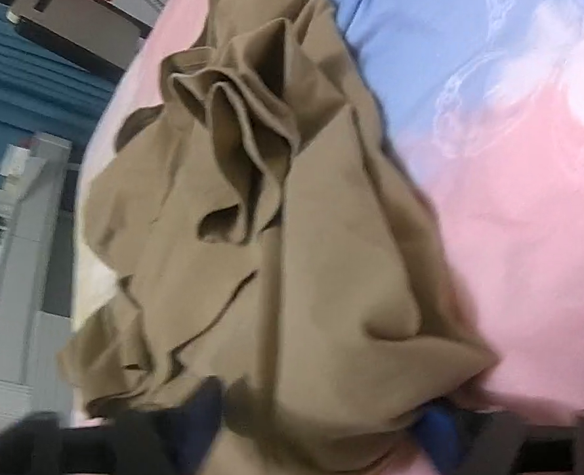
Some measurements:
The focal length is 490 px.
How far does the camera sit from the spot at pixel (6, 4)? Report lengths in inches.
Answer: about 64.6 in
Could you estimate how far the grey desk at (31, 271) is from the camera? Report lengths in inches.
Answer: about 56.2 in
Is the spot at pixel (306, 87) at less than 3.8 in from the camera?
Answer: no
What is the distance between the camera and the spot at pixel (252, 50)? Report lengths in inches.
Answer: about 8.6 in
